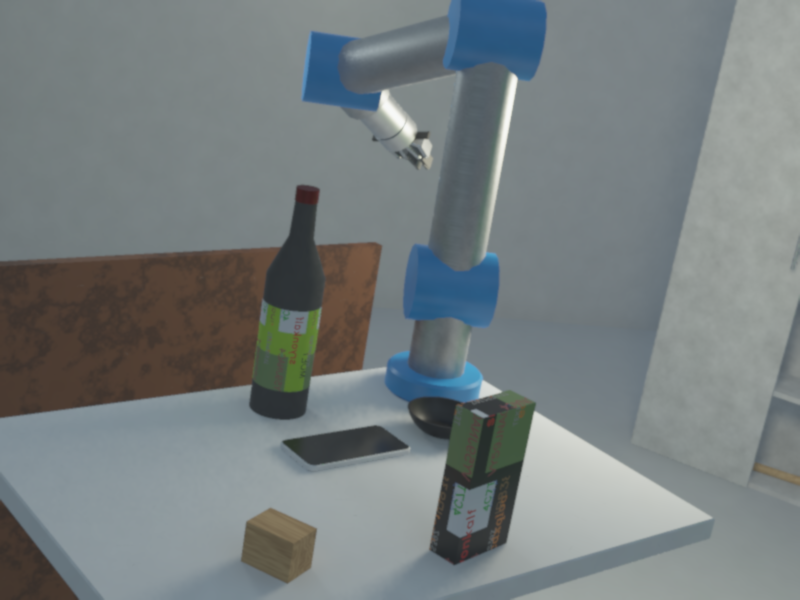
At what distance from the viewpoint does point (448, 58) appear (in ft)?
5.23

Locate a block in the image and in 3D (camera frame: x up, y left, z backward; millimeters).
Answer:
(278,545), at (-243, 120, -1202)

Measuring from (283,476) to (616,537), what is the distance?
1.296 ft

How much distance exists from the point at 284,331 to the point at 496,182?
0.36m

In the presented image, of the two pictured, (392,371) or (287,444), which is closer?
(287,444)

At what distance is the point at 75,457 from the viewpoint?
4.541 ft

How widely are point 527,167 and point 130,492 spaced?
3040mm

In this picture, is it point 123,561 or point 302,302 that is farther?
point 302,302

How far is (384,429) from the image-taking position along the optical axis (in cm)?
157.3

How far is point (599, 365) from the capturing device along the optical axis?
406.1 centimetres

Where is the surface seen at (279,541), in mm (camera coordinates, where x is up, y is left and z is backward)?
(-239, 119, -1200)

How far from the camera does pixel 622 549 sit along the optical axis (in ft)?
4.58

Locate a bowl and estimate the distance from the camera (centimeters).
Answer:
(433, 415), 164.1 centimeters

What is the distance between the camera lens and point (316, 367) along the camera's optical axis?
2.01 metres

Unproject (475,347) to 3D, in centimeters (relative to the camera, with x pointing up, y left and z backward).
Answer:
(-15.8, -25.1, -403.3)

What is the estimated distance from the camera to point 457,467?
126.9cm

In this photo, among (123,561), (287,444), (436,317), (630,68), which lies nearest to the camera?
(123,561)

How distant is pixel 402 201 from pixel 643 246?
0.92 metres

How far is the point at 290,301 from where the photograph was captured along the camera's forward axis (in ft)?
4.98
